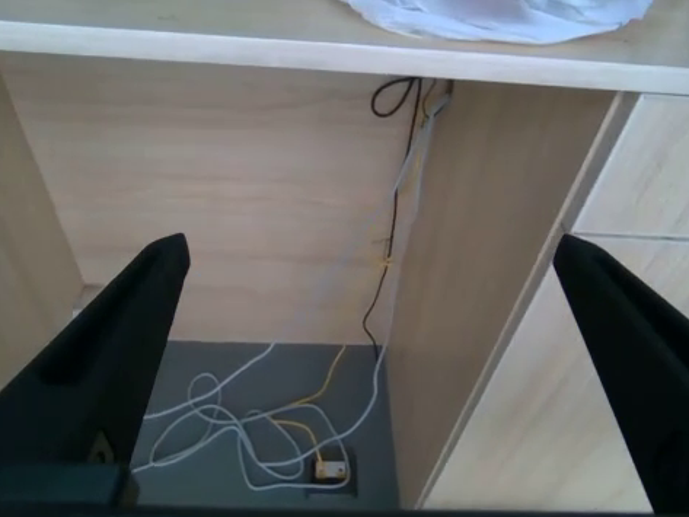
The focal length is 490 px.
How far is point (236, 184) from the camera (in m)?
0.964
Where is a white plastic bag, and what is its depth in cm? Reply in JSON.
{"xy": [513, 19], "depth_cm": 31.7}
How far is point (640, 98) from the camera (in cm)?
34.5
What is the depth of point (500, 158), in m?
0.586
